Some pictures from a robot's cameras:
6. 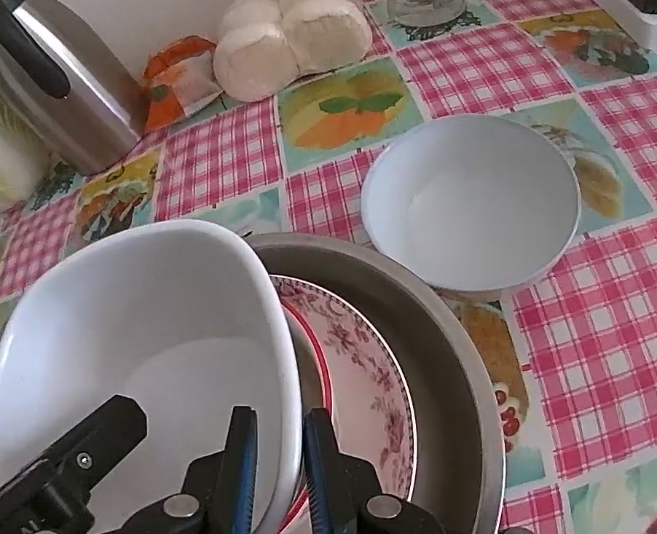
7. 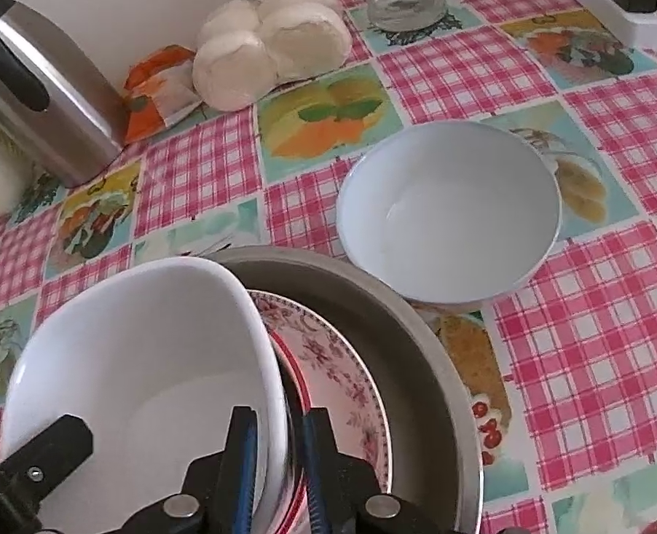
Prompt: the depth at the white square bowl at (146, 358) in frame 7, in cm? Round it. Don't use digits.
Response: sixteen centimetres

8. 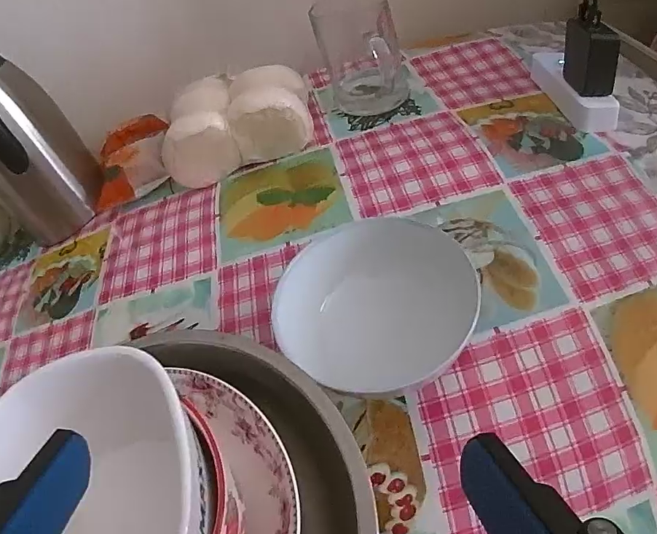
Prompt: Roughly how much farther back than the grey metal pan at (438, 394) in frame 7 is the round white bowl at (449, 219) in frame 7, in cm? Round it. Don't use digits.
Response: eight centimetres

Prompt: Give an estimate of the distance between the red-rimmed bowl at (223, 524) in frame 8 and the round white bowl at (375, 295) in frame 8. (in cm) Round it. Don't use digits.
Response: sixteen centimetres

